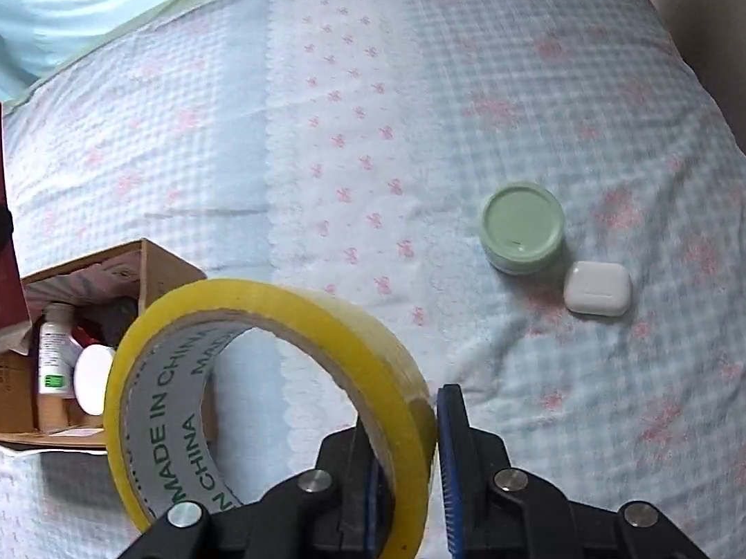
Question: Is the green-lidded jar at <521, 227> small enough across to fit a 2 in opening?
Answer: no

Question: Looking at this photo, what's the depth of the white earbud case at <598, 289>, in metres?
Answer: 0.321 m

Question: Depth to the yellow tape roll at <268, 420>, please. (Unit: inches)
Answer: 13.7 in

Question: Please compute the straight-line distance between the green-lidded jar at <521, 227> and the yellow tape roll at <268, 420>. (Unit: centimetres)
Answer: 26.9 cm

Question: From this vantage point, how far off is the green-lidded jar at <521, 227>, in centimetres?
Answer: 31.9 cm

